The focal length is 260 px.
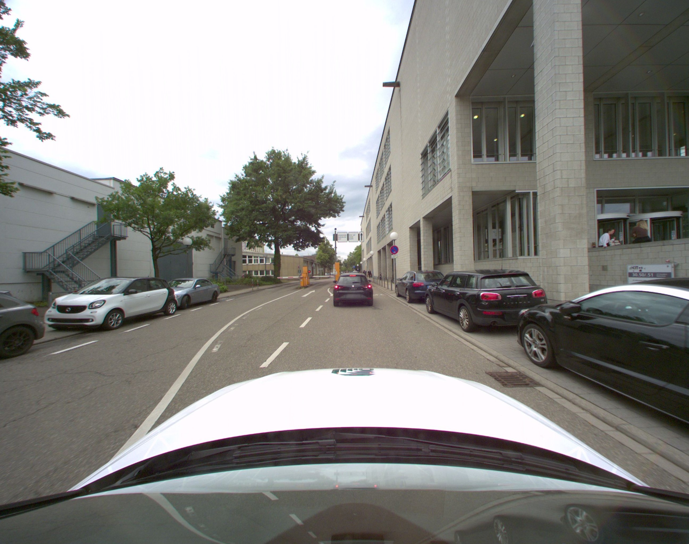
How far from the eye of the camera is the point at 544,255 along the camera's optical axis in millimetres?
6405

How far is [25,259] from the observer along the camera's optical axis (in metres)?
13.7

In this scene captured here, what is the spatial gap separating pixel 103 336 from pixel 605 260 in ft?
57.4

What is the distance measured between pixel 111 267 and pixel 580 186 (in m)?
25.8

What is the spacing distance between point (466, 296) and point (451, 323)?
1.50 meters

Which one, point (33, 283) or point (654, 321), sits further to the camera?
point (33, 283)

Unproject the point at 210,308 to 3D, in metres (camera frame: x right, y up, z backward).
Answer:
(-6.59, -1.76, -12.20)

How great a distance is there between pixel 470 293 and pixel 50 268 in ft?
72.0

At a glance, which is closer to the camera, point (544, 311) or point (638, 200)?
point (544, 311)

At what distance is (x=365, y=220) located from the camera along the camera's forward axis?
241 ft

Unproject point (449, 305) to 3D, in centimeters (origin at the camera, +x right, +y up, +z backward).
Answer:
(273, -93, -700)

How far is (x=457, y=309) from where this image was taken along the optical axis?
655 cm

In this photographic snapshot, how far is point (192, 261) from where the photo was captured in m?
28.7

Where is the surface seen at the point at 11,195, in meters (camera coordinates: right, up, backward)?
(-10.19, 2.23, -7.78)

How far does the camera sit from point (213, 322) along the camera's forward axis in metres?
8.38

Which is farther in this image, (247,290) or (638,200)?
(247,290)

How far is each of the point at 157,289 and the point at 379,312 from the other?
819 centimetres

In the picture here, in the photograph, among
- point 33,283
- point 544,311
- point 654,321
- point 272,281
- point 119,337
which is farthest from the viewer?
point 272,281

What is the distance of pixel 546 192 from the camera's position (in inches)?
247

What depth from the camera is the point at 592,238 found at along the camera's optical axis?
11.4 m

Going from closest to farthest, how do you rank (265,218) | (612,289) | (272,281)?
(612,289)
(265,218)
(272,281)

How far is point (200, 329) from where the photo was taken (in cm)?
733

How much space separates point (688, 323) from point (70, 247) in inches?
965
